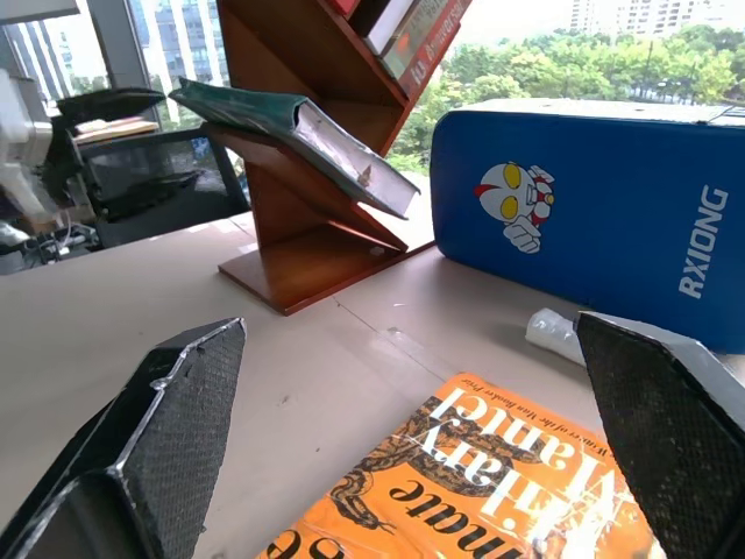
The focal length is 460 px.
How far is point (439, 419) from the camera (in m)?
0.272
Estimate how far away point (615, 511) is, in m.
0.216
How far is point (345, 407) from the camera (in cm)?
31.9
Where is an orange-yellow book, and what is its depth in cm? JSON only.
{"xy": [484, 474], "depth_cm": 23.9}
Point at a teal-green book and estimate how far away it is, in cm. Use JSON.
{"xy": [285, 117], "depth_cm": 30.6}
